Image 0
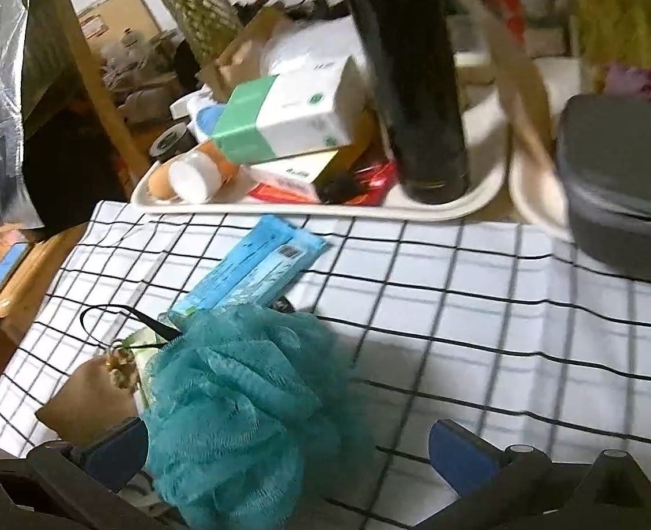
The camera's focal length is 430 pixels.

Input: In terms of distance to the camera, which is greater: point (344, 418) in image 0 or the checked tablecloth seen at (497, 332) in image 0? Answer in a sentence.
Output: It would be the checked tablecloth seen at (497, 332) in image 0.
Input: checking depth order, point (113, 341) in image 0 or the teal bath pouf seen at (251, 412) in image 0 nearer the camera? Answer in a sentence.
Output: The teal bath pouf seen at (251, 412) in image 0 is nearer.
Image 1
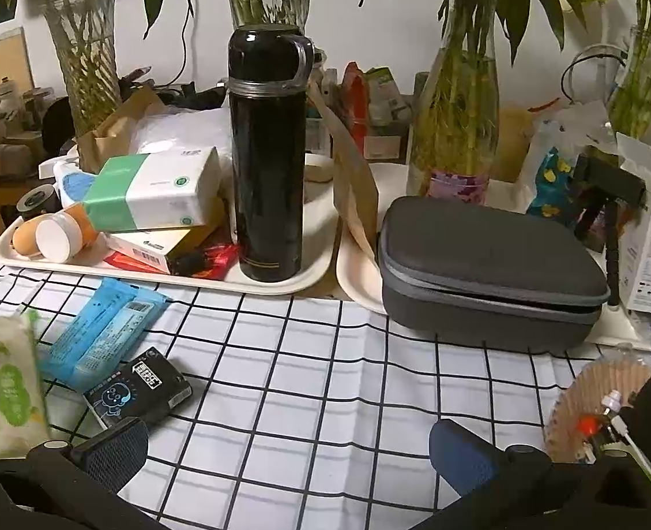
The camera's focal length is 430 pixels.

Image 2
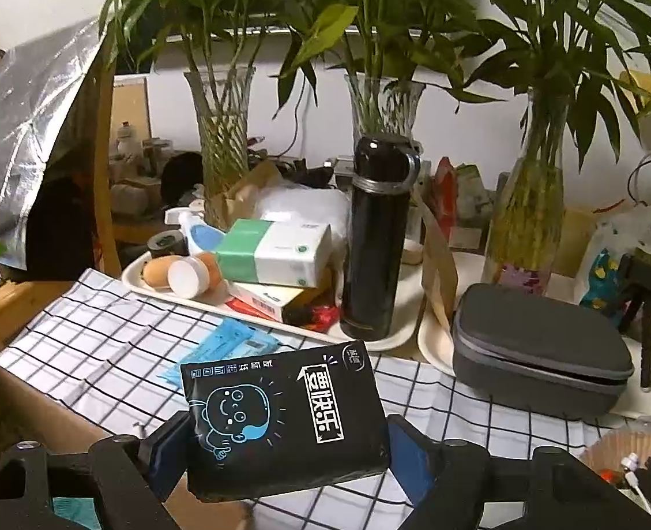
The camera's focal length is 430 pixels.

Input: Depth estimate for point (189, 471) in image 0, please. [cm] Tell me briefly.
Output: Approximately 17 centimeters.
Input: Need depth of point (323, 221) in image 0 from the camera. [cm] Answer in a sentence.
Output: The depth is 39 centimeters.
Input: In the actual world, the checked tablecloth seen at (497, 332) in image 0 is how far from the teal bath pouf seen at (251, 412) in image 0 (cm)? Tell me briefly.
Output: approx 17 centimeters
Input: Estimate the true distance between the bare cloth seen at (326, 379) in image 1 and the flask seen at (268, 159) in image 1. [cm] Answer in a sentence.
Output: That's roughly 19 centimeters.
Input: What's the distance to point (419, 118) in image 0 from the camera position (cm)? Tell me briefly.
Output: Estimated at 30 centimeters.
